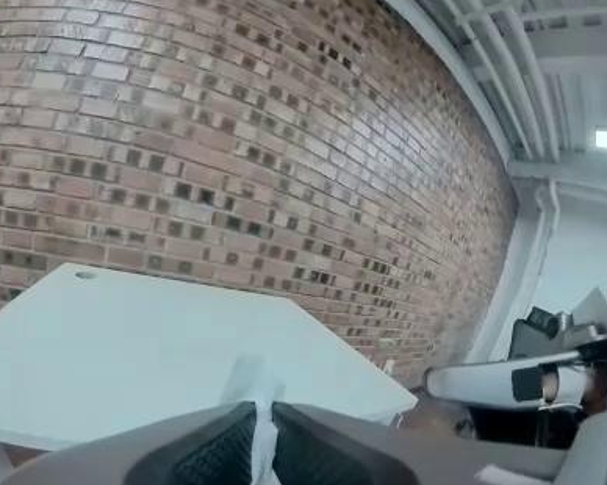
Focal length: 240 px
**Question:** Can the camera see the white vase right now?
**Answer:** No.

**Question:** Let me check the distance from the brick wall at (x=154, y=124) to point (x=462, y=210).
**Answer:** Around 191.4 cm.

